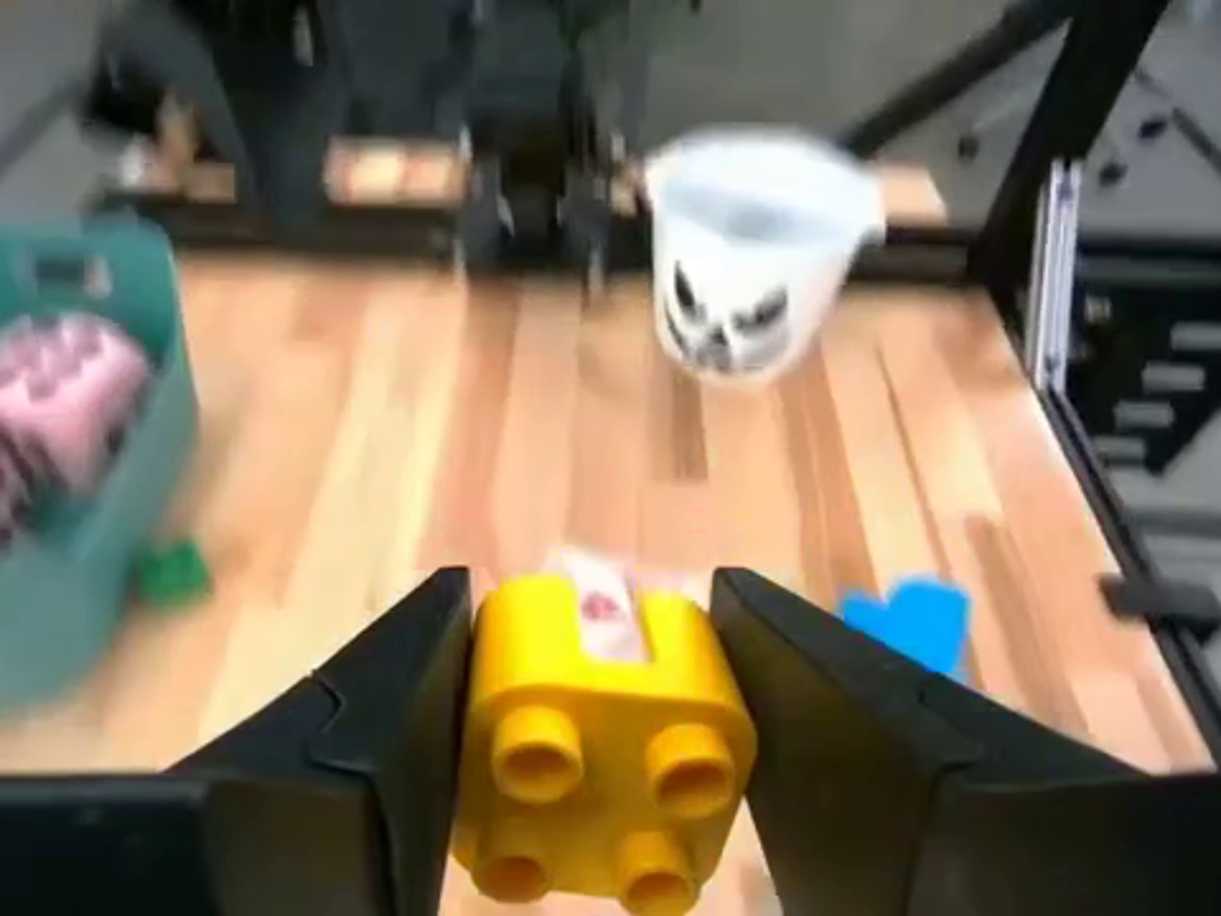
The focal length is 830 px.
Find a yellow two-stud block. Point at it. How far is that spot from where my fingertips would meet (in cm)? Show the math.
Where the fingertips would meet: at (600, 610), depth ≈ 11.0 cm
Yellow two-stud block: at (593, 739), depth ≈ 8.5 cm
Ahead = object depth - fingertip depth = 8.5 - 11.0 = -2.5 cm
Right of the fingertips ≈ -0.3 cm
Down from the fingertips ≈ 0.9 cm
Total distance = sqrt(ahead^2 + right^2 + down^2) = sqrt((-2.5)^2 + (-0.3)^2 + 0.9^2) = 2.7 cm
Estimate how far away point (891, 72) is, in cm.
285.5
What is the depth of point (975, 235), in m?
0.644
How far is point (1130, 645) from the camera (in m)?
0.433
